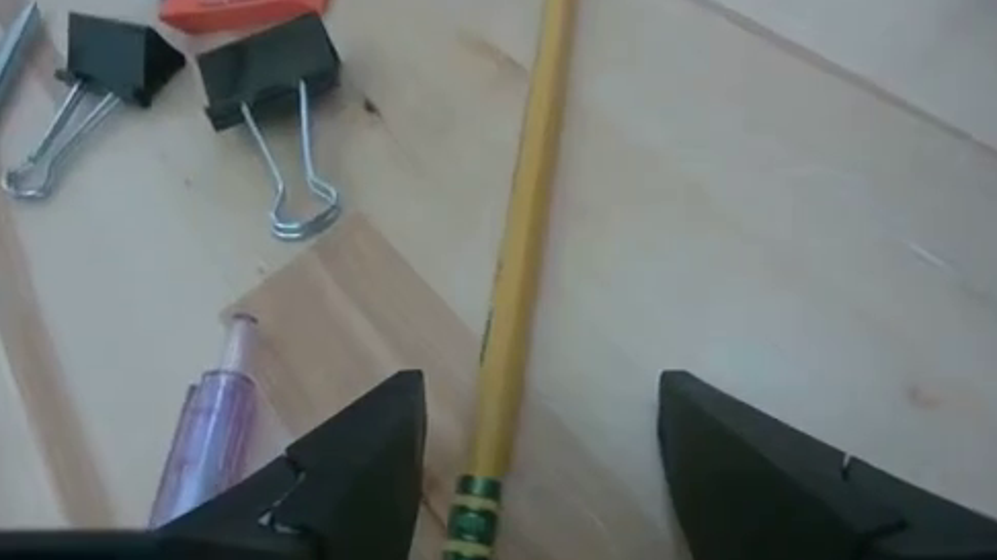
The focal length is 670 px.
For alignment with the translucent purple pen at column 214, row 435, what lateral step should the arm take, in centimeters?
5.8 centimeters to the left

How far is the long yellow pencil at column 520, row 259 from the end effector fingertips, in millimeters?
approximately 28 millimeters

